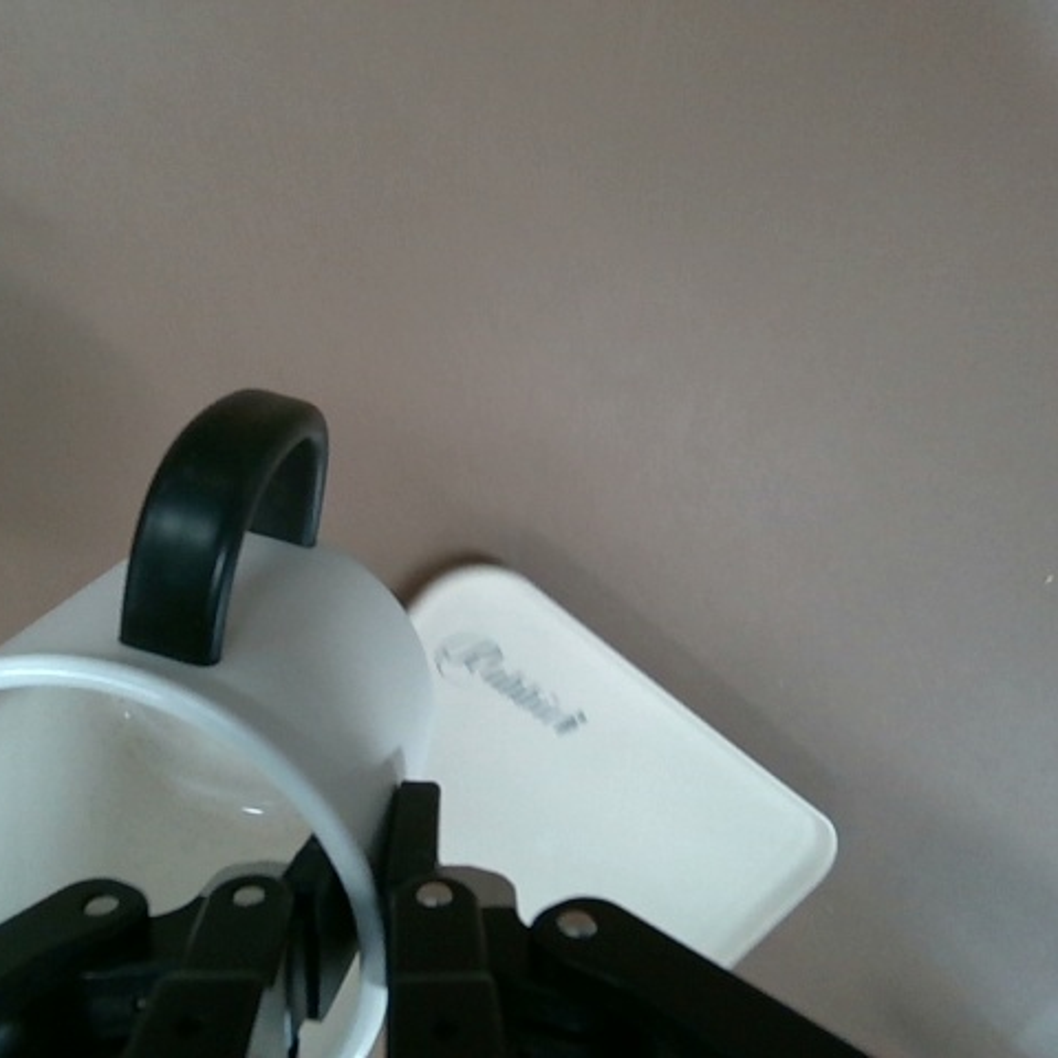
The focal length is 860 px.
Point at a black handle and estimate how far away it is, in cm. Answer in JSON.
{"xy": [243, 468], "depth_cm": 13.2}
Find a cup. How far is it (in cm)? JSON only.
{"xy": [219, 706], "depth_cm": 12.6}
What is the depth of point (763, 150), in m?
0.35
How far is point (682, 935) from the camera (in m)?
0.50
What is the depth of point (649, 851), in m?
0.47
